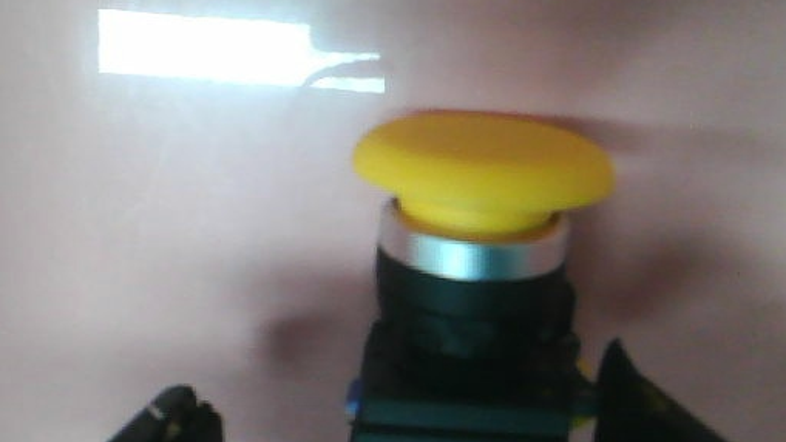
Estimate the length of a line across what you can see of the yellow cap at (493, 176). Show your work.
True size ~ 3.7 cm
Endpoints: (358, 171), (612, 182)
Size in the image = sqrt((612 - 358)**2 + (182 - 171)**2) = 254 px
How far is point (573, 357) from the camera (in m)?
0.116
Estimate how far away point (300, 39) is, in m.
0.129
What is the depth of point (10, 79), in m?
0.133
